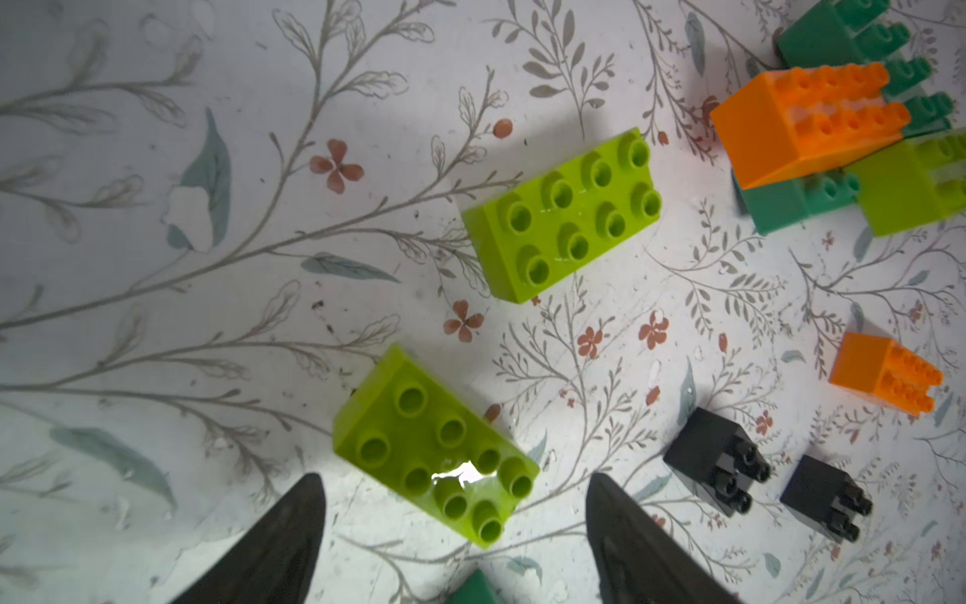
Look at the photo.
For a person standing opposite the camera and facing it, which side of the orange lego brick at column 806, row 120 is the lime green brick at column 407, row 435 on from their point of view, left or right?
A: right
B: left
Answer: A
Sorting by position in the frame with the lowest in the image listed first, which of the lime green brick at column 407, row 435 or the orange lego brick at column 806, row 120 comes first?
A: the lime green brick
B: the orange lego brick
Answer: A
